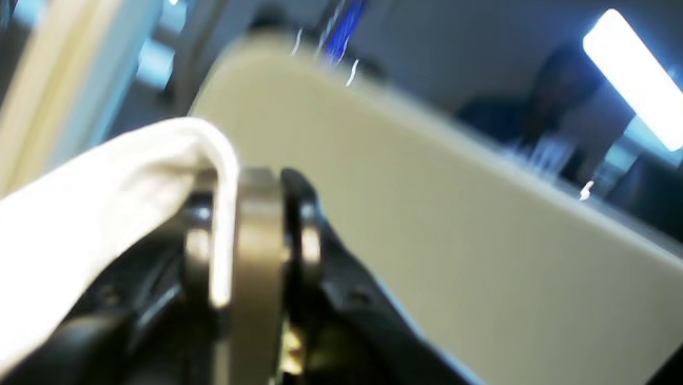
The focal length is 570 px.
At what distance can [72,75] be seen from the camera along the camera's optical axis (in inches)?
9.51

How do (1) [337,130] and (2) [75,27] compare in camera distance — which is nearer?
(2) [75,27]

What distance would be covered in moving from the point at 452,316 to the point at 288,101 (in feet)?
1.088

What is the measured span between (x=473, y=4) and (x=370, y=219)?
1833mm

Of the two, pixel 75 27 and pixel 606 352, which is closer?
pixel 75 27

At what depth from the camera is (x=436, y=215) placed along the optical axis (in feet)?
2.123

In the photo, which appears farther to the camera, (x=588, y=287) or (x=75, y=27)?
(x=588, y=287)

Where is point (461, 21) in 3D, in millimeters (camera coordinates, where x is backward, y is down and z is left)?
(-2256, -622, -424)

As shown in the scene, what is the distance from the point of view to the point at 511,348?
74.1 centimetres

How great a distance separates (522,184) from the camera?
0.665 m

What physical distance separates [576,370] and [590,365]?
0.020 meters

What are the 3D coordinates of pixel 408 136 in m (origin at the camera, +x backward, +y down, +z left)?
(-0.605, -0.055, -0.065)

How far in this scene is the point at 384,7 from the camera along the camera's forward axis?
2.141m

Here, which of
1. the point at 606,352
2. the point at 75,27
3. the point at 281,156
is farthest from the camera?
the point at 606,352

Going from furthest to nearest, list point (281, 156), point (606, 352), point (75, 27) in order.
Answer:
1. point (606, 352)
2. point (281, 156)
3. point (75, 27)

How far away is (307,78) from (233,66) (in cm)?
7.0

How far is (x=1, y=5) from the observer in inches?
49.76

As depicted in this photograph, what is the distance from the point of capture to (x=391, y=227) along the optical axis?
0.636m

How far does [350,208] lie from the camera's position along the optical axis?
613mm

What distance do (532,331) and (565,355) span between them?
6.7cm

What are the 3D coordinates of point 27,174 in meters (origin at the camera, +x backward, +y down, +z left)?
(-0.250, -0.009, 0.146)

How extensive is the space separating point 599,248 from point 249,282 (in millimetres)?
702

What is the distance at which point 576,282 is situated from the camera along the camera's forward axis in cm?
73.1
